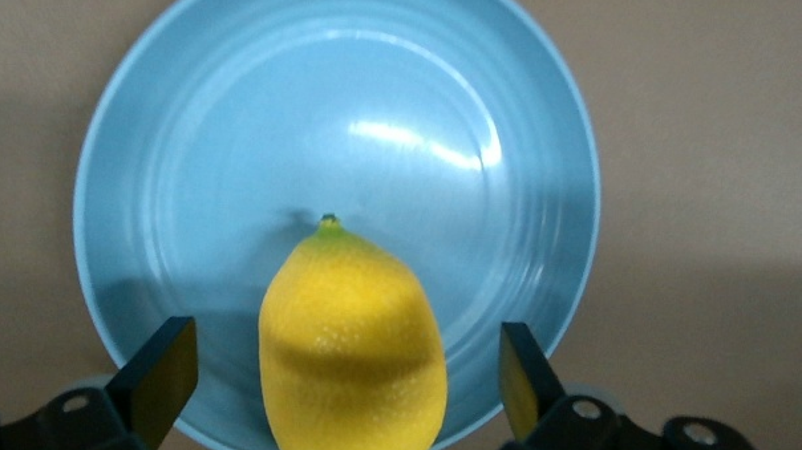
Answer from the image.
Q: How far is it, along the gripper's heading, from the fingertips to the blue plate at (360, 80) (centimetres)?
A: 4.7
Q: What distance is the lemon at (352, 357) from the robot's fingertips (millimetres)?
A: 12
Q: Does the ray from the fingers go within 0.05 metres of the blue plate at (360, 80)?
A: No.
